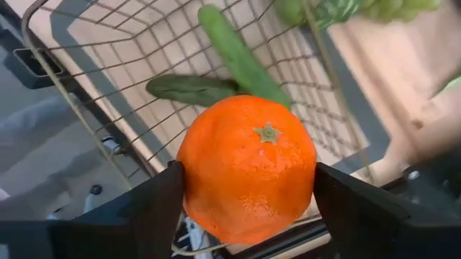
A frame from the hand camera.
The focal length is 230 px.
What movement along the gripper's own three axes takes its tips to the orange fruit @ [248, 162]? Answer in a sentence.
To bring the fingertips to the orange fruit @ [248, 162], the gripper must move 3 mm to the left, 13 mm up and 15 mm back.
